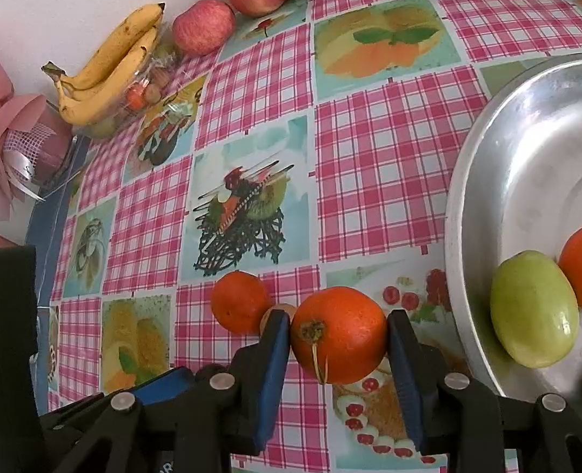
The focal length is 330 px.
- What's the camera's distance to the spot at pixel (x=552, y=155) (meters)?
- 0.140 m
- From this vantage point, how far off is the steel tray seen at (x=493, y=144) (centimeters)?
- 14.0 cm
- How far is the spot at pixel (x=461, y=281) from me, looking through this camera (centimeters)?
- 12.3 cm
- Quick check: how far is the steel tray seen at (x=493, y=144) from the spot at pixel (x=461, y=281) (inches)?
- 2.9 in
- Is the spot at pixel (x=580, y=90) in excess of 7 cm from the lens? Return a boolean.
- True
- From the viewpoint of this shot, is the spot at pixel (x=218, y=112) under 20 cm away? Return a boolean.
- False
